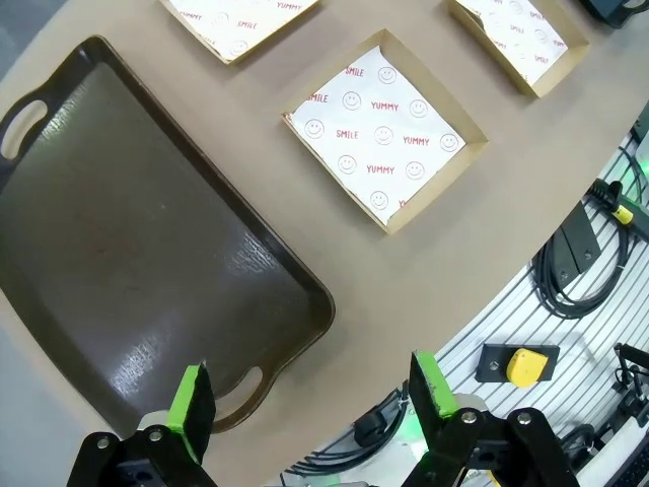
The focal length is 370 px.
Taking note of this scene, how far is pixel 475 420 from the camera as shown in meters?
0.089

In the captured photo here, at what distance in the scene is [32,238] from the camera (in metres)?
0.332

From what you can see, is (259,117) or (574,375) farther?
(574,375)

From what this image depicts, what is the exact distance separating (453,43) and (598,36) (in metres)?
0.246

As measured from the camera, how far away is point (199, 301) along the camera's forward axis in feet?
1.130

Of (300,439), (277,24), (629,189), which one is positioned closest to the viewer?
(277,24)

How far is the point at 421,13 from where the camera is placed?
0.322 m

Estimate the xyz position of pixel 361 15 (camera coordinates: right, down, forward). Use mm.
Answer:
(44, -239, 321)

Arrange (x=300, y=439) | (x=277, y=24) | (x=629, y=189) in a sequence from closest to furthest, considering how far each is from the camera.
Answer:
(x=277, y=24) → (x=300, y=439) → (x=629, y=189)

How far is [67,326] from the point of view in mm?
344

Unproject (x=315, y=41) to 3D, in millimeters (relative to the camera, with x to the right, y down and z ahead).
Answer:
(-2, -206, 323)

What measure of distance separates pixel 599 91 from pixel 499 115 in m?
0.176

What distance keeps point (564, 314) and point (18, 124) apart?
0.825 meters

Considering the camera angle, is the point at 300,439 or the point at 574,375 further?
the point at 574,375

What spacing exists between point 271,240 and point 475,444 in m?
0.276

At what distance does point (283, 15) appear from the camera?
0.314 meters

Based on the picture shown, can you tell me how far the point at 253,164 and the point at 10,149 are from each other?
306 millimetres

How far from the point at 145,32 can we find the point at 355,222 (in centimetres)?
30.3

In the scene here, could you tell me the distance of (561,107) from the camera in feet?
1.106

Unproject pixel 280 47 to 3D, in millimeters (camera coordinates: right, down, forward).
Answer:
(-37, -200, 323)

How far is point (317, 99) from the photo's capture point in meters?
0.324

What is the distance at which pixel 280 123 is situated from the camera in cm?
33.2

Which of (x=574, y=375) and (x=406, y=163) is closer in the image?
(x=406, y=163)
